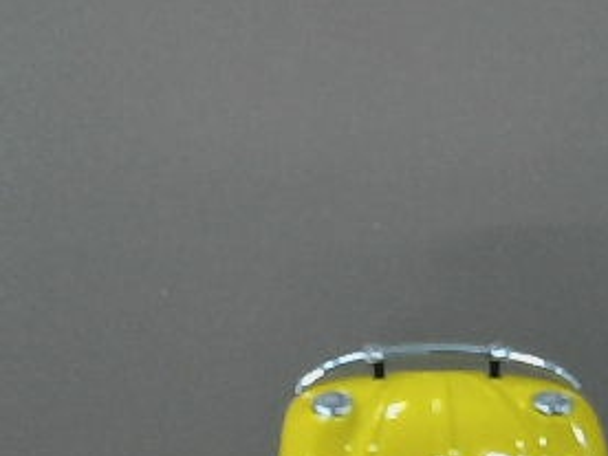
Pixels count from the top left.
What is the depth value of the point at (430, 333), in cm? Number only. 18.9
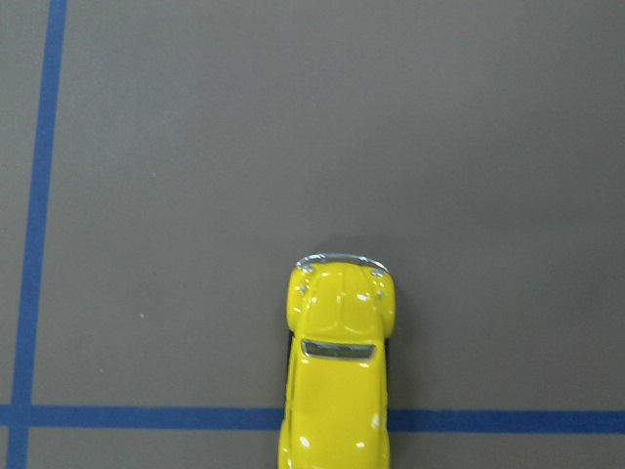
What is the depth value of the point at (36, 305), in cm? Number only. 23.0
